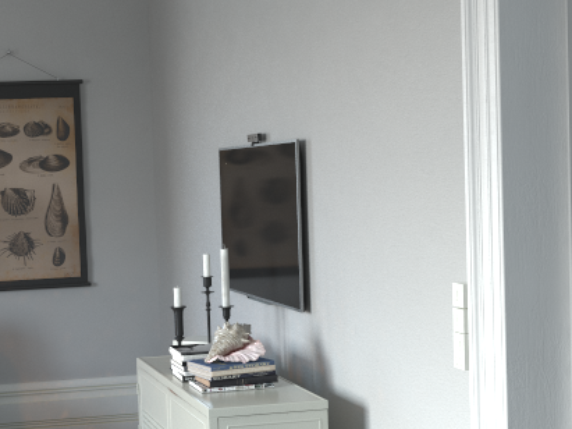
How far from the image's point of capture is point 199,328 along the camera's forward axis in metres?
5.99

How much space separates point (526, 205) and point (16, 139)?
4.14m

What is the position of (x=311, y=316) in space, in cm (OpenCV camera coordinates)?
(9, 36, 438)

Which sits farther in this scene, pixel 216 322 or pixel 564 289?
pixel 216 322

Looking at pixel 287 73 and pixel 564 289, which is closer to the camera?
pixel 564 289

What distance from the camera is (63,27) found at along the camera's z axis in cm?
670

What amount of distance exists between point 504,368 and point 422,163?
2.24 feet

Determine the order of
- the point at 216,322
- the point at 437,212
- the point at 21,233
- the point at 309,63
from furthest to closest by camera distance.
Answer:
the point at 21,233 > the point at 216,322 > the point at 309,63 > the point at 437,212

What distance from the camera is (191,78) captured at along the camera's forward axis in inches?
233

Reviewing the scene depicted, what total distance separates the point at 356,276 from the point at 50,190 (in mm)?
3124

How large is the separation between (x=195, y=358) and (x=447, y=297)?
3.88ft

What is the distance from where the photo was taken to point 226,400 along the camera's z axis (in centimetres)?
386

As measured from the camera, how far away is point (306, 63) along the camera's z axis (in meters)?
4.32

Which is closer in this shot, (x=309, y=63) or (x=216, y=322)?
(x=309, y=63)

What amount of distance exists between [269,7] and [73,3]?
2329 mm

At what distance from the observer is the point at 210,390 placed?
3999 millimetres

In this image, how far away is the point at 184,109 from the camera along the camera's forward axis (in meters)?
6.09

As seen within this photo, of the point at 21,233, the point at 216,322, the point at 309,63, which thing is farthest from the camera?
the point at 21,233

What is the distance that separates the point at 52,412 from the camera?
6685 millimetres

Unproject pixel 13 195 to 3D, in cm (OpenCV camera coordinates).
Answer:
(-148, -10, 660)

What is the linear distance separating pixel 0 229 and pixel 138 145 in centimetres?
90

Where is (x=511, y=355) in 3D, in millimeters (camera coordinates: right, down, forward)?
(529, 336, 3001)

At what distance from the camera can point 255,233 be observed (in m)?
4.86
